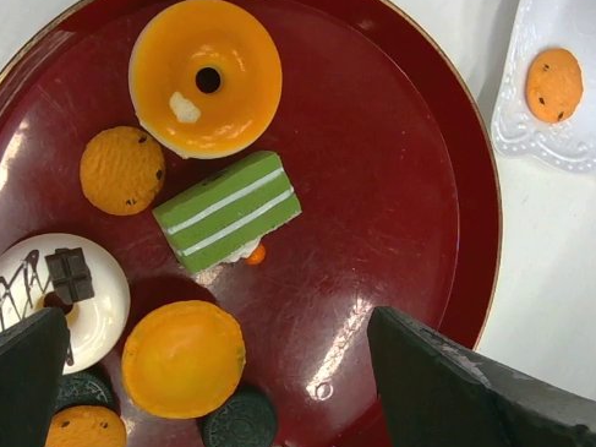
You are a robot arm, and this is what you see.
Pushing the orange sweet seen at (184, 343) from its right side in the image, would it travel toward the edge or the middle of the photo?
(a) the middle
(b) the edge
(b)
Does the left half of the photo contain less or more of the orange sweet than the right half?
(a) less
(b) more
(b)
